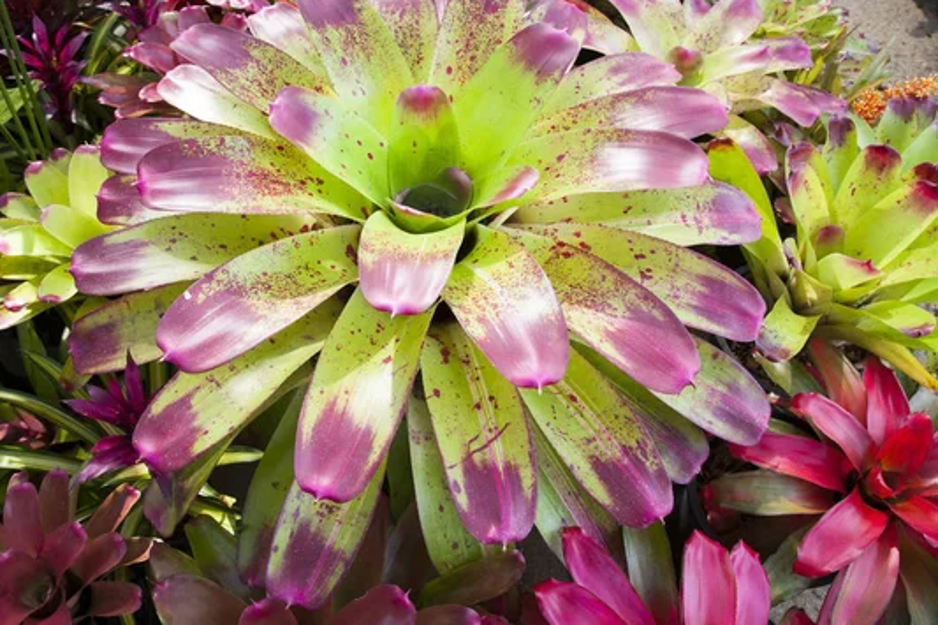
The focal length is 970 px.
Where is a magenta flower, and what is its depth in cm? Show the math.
Position in the image: (115, 414)
Endpoints: (95, 477), (129, 356)
Size in the image = sqrt((129 - 95)^2 + (477 - 356)^2) = 126 px
Actual size ≈ 13.7 cm
Depth = focal length * actual size / size in the image = 970 * 13.7 / 126 = 105.5 cm
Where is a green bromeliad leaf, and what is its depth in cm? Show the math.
Position in the image: (356, 398)
Endpoints: (321, 497), (388, 314)
Size in the image = sqrt((388 - 321)^2 + (497 - 314)^2) = 195 px
Actual size ≈ 16.9 cm
Depth = focal length * actual size / size in the image = 970 * 16.9 / 195 = 84.1 cm
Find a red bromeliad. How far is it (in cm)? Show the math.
Position in the image: (852, 488)
Endpoints: (813, 344), (884, 611)
Size in the image = sqrt((884 - 813)^2 + (611 - 344)^2) = 276 px
Actual size ≈ 28.9 cm
Depth = focal length * actual size / size in the image = 970 * 28.9 / 276 = 101.6 cm
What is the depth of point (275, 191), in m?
0.89
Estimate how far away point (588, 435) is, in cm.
91.9
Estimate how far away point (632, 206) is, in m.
0.95
